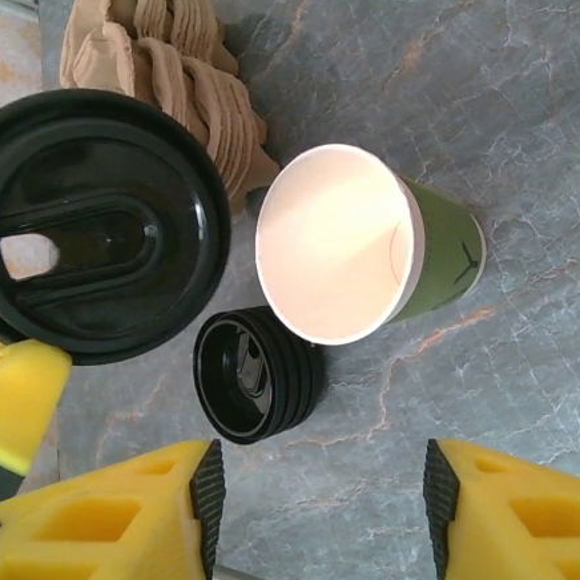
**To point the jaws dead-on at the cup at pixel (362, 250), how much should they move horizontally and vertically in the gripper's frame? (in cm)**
Right 2.3 cm, down 5.4 cm

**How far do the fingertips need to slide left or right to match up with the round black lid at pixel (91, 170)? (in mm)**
Left 72 mm

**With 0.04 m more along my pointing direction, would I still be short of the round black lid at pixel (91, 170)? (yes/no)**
Yes

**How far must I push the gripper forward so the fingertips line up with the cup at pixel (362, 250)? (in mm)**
213 mm

